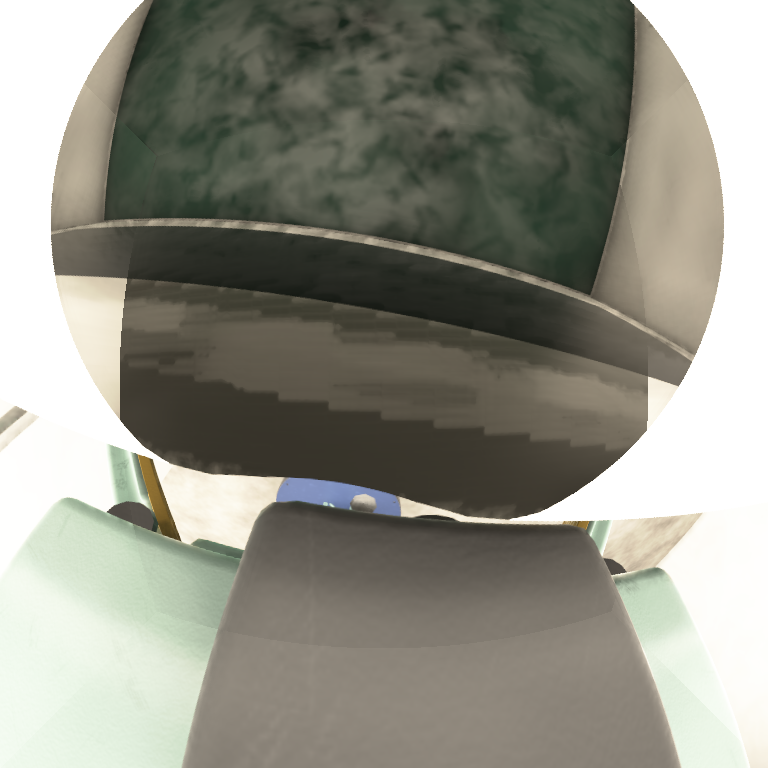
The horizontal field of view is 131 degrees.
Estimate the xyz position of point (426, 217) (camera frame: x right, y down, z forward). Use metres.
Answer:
(0.033, -0.129, 0.238)

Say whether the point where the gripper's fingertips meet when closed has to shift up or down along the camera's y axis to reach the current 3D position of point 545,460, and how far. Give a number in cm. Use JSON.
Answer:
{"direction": "down", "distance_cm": 1.9}

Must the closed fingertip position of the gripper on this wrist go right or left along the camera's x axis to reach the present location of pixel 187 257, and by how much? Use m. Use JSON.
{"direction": "left", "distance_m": 0.047}

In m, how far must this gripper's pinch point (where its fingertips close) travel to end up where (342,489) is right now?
1.050

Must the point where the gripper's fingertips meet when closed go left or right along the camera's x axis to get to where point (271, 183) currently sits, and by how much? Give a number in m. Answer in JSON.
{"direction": "left", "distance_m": 0.085}

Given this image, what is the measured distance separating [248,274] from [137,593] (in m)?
0.060

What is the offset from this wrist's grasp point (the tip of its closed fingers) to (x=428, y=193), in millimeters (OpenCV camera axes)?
(39, -134, 24)

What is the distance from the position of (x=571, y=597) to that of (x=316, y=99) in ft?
0.987

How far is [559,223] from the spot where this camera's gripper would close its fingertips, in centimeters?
19.7

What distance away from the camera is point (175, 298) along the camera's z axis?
43 mm

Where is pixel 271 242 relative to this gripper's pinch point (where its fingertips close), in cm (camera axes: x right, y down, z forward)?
(-4.1, -4.4, -8.3)

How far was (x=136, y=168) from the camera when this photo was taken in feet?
0.674

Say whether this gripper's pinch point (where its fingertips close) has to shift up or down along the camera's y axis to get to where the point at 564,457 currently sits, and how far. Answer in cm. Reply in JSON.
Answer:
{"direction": "down", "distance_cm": 1.9}

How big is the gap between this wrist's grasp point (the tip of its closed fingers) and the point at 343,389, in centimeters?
17.7

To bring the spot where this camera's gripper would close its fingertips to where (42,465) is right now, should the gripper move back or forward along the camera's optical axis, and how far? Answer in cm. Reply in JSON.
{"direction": "forward", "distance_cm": 19.4}

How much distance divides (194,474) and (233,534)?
49.0cm

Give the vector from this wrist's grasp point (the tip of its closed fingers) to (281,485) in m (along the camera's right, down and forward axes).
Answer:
(-0.375, 0.388, 0.964)

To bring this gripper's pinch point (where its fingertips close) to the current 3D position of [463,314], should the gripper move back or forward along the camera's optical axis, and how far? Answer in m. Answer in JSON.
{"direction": "back", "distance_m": 0.141}

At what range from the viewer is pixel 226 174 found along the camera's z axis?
0.716ft

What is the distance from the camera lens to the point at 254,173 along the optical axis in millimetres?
220
